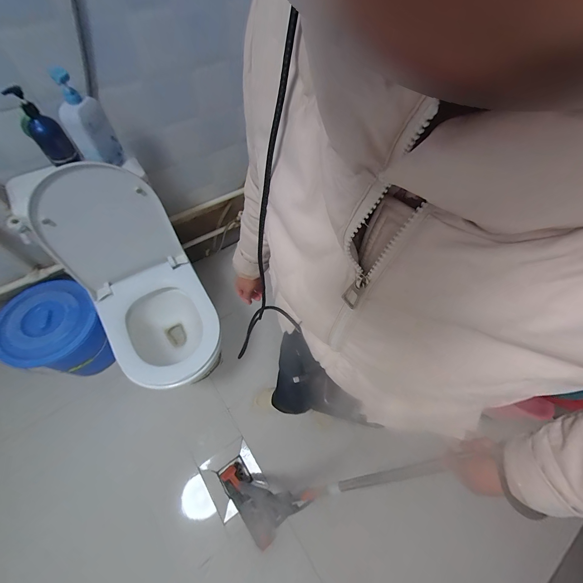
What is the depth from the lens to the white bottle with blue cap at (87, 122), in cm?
72.0
